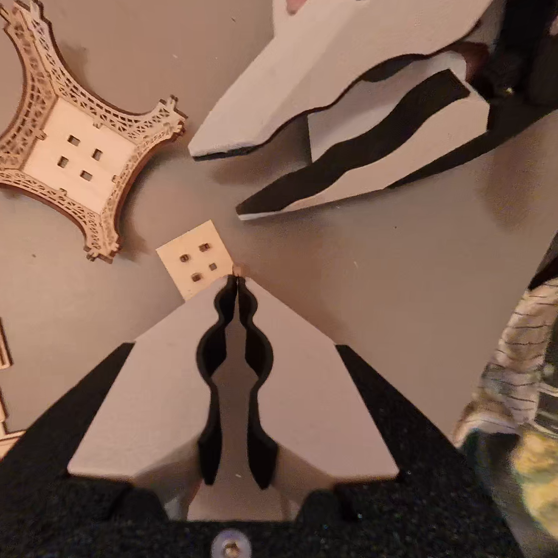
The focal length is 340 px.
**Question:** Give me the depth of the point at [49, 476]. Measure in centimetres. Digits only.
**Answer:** 5.4

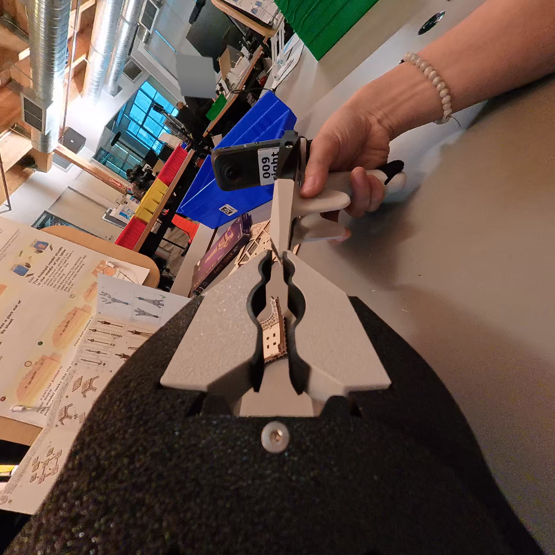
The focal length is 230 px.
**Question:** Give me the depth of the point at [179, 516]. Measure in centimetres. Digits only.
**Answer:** 4.0

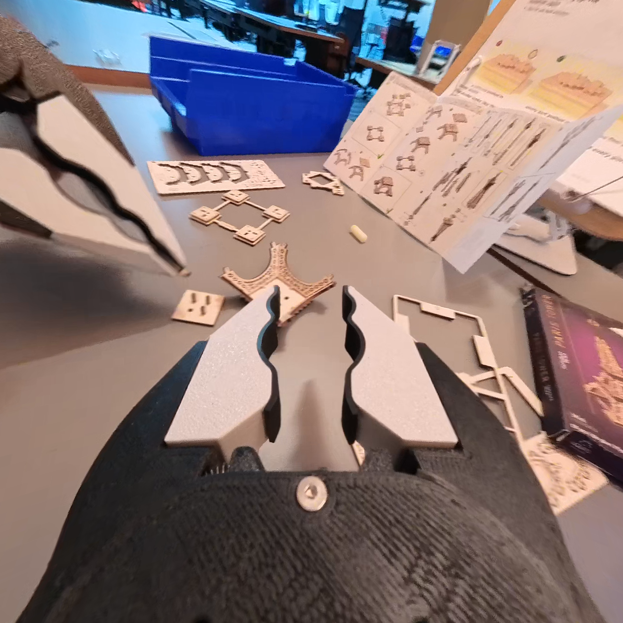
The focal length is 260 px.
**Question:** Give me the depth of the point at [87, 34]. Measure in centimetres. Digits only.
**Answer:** 70.0

